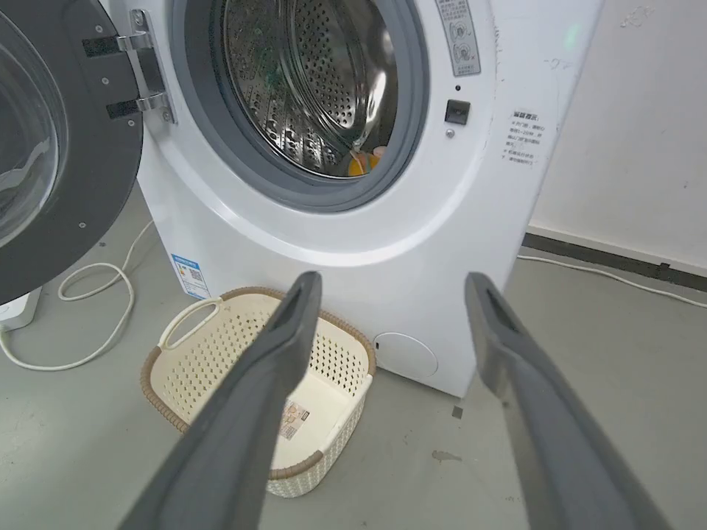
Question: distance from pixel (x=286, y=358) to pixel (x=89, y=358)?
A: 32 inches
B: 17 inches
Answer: A: 32 inches

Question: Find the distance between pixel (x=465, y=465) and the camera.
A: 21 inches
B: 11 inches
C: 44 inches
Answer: A: 21 inches

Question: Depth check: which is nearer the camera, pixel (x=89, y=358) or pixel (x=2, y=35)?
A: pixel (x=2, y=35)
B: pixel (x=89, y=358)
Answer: A: pixel (x=2, y=35)

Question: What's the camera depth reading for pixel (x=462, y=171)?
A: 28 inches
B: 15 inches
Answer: B: 15 inches

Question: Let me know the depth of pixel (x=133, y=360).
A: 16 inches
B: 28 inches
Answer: B: 28 inches

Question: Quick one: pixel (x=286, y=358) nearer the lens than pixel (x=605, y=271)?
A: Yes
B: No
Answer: A: Yes

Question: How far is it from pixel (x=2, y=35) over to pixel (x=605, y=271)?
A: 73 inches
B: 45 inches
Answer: B: 45 inches

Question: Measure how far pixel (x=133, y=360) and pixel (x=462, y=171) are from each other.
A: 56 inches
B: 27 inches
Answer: B: 27 inches

